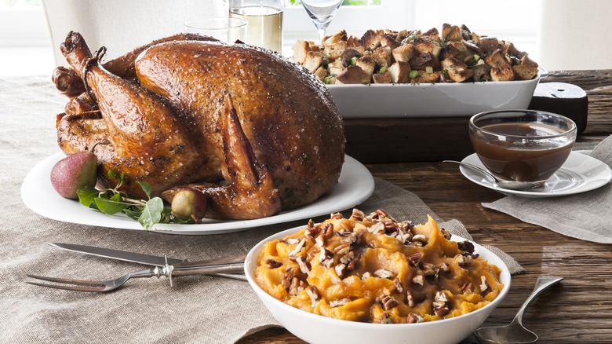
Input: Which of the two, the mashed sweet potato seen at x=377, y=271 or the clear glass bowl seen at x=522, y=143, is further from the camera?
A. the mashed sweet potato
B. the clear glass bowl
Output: B
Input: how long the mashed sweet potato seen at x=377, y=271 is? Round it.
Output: 0.2m
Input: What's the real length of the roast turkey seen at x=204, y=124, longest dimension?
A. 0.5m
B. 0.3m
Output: B
